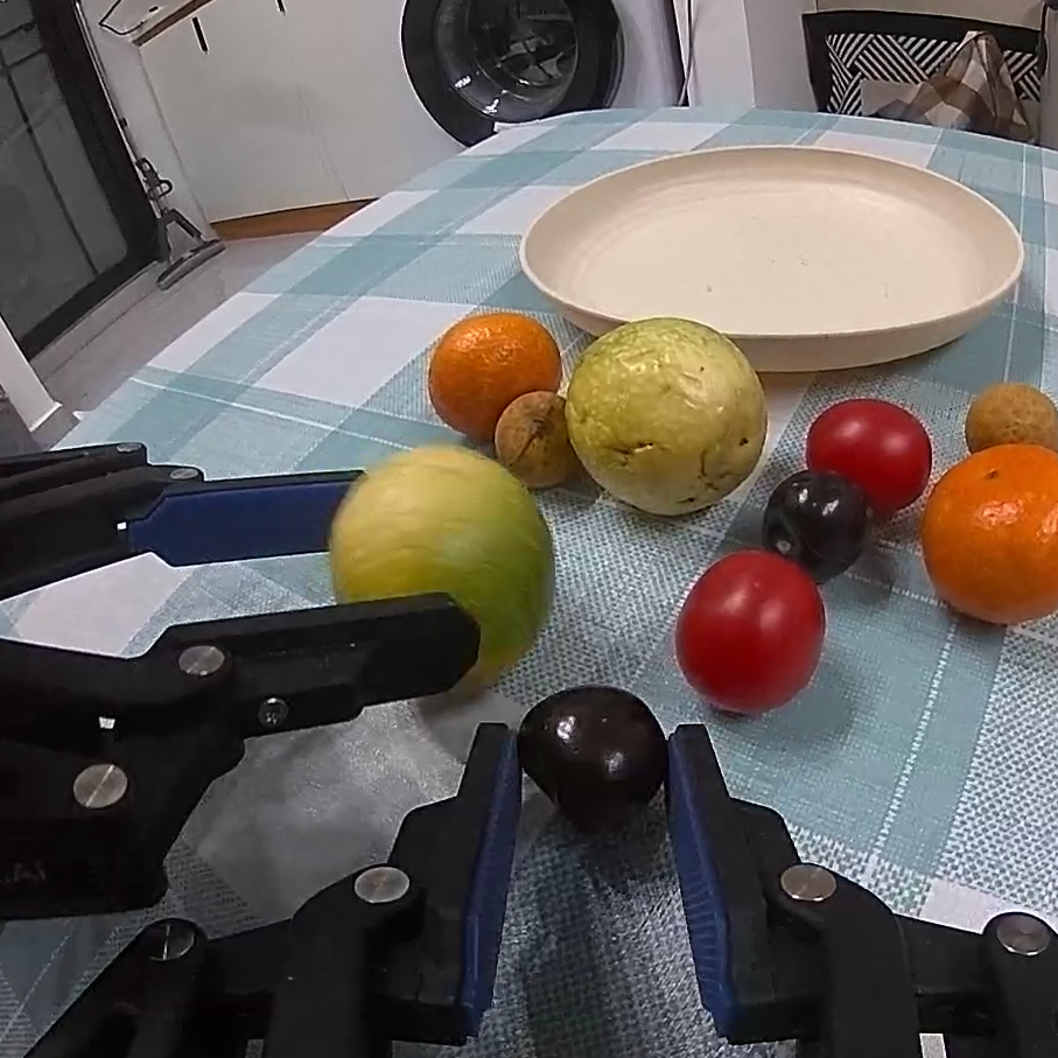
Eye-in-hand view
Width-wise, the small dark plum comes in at 2.2 centimeters.
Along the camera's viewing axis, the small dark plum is 11.0 centimeters out.
